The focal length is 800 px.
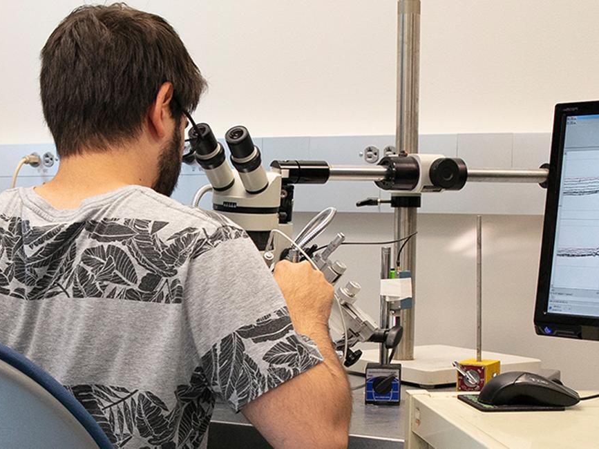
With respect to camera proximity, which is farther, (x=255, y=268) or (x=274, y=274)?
(x=274, y=274)

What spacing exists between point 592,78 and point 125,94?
1.22m

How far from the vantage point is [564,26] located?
75.3 inches

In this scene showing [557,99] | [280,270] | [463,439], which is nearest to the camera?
[463,439]

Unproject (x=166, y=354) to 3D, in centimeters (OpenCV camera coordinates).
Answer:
(-16, 15, 94)

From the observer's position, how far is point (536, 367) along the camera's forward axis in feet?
5.41

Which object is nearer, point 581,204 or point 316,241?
point 581,204

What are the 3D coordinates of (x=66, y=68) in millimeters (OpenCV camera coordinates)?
(-330, -221, 1132)

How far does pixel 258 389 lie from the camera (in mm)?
929

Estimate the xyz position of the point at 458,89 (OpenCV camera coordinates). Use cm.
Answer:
(40, -34, 202)

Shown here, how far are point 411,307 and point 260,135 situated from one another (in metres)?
0.84

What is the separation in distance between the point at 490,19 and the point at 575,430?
130cm

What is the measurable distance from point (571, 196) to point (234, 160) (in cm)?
54

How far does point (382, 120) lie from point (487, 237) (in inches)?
16.3

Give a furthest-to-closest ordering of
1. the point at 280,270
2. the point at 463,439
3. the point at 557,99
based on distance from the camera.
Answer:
the point at 557,99
the point at 280,270
the point at 463,439

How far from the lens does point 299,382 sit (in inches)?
37.1

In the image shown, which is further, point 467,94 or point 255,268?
point 467,94

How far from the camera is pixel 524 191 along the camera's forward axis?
194 centimetres

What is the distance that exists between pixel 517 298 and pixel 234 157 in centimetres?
97

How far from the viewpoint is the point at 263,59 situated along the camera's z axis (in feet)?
7.44

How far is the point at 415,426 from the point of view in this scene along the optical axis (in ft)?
3.48

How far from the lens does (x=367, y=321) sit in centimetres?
143

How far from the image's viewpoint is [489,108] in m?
1.99
